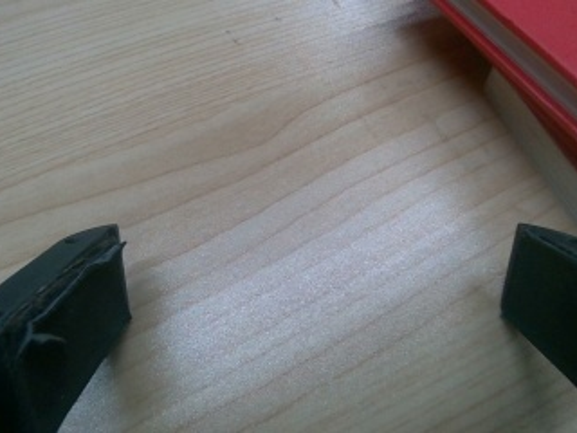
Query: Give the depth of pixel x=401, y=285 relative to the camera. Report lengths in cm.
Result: 10.1
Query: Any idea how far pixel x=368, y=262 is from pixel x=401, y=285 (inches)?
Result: 0.4
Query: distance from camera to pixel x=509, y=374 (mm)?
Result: 93
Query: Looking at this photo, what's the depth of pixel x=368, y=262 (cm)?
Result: 10.4
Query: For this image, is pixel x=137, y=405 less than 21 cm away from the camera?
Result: yes
